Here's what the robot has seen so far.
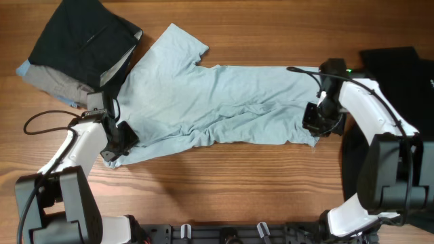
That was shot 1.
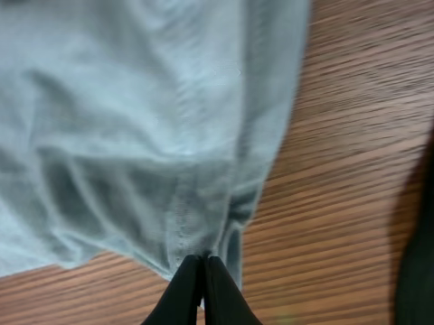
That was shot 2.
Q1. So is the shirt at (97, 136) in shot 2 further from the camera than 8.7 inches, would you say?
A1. no

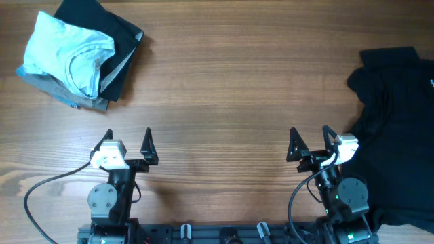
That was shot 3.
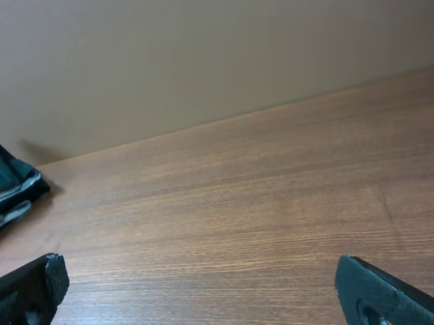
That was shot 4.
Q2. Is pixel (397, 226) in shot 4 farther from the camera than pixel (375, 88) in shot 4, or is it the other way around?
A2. pixel (375, 88) in shot 4

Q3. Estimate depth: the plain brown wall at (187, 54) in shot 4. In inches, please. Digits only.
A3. 21.7

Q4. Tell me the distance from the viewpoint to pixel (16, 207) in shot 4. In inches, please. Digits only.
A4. 21.4

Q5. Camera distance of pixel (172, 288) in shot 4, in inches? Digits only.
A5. 12.1

